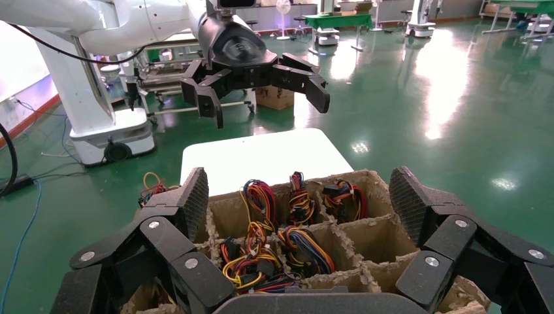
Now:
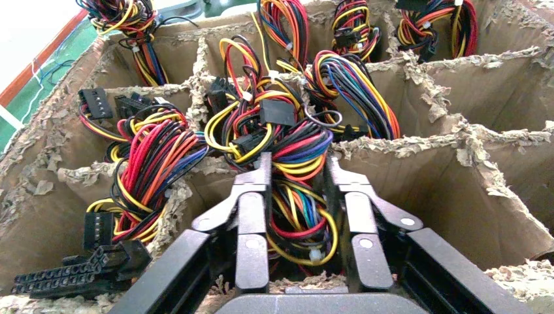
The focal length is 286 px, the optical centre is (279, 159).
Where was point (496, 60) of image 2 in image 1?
[374, 221]
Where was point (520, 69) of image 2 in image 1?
[386, 224]
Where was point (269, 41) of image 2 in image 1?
[251, 208]
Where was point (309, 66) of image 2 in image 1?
[280, 230]
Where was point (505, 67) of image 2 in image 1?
[378, 224]
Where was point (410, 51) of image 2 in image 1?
[332, 216]
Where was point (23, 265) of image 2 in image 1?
out of view
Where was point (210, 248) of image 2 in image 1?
on the gripper
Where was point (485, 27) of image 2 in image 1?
[368, 196]
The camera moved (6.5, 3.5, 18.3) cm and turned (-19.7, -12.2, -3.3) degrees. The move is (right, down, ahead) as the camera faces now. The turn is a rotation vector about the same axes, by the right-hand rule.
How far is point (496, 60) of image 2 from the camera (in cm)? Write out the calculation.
Same point in image 1: (374, 221)
Lens distortion: small
Corrected for the turn = (374, 221) rotated by (19.7, 12.2, 3.3) degrees = (444, 130)
Shift in y = 130 - 60 = 70 px
Pixels from centre = 130 - 159 = -29 px
Depth = (focal length · move down - pixels from centre · move ahead) / shift = (286 · 3.5 - (-29) · 18.3) / 70 = (1001 - (-530.7)) / 70 = 1531.7 / 70 = 21.9 cm
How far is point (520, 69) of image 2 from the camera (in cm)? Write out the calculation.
Same point in image 1: (386, 224)
Lens distortion: small
Corrected for the turn = (386, 224) rotated by (19.7, 12.2, 3.3) degrees = (458, 134)
Shift in y = 134 - 69 = 65 px
Pixels from centre = 134 - 159 = -25 px
Depth = (focal length · move down - pixels from centre · move ahead) / shift = (286 · 3.5 - (-25) · 18.3) / 65 = (1001 - (-457.5)) / 65 = 1458.5 / 65 = 22.4 cm
